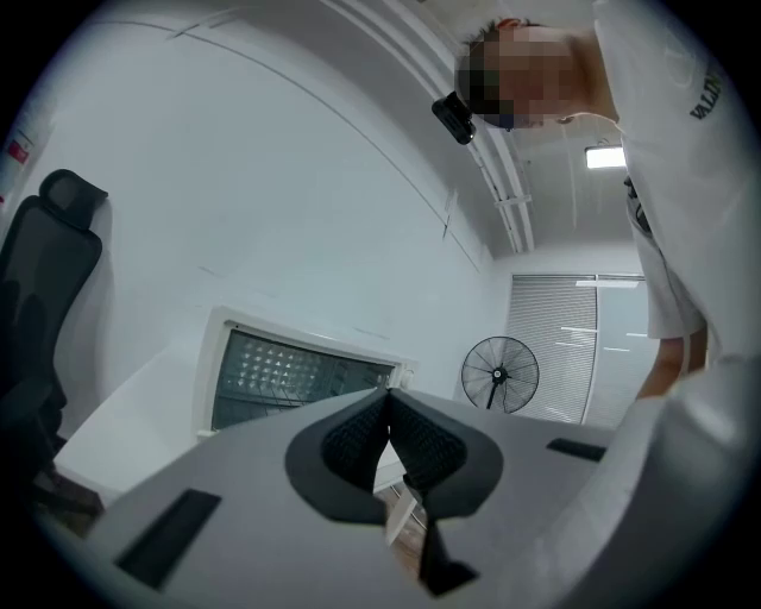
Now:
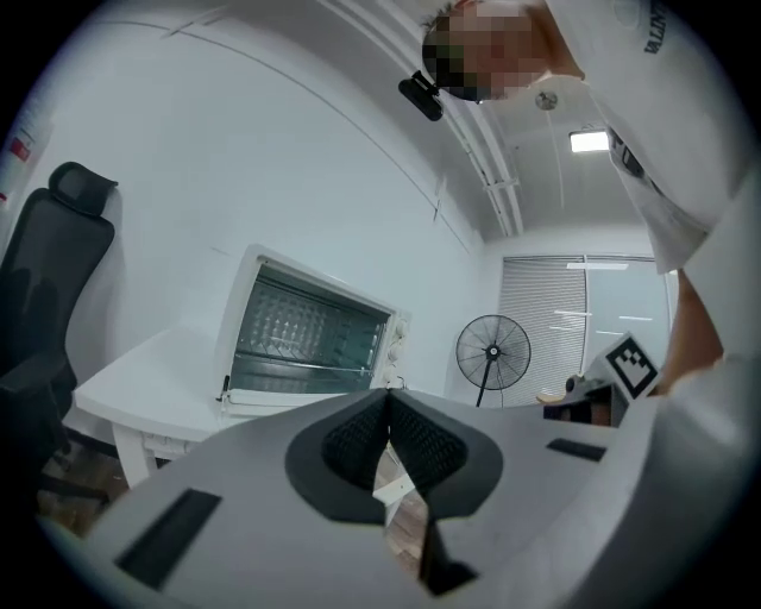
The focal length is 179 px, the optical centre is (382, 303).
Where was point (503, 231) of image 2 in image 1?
[513, 247]
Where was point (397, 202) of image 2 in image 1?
[405, 219]
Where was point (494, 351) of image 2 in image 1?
[498, 374]
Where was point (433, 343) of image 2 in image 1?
[438, 366]
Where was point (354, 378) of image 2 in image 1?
hidden
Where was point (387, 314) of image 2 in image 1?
[390, 366]
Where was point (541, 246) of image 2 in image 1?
[552, 264]
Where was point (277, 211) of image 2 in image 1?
[274, 229]
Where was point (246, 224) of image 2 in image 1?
[240, 243]
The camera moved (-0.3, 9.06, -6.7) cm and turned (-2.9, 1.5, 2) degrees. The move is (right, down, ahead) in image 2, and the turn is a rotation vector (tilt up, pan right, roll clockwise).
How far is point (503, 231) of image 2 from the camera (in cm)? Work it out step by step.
Same point in image 1: (513, 247)
Lens distortion: too large to triangulate
Depth ≈ 221.5 cm
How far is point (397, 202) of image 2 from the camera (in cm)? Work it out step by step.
Same point in image 1: (405, 219)
Lens distortion: too large to triangulate
Depth ≈ 113.7 cm
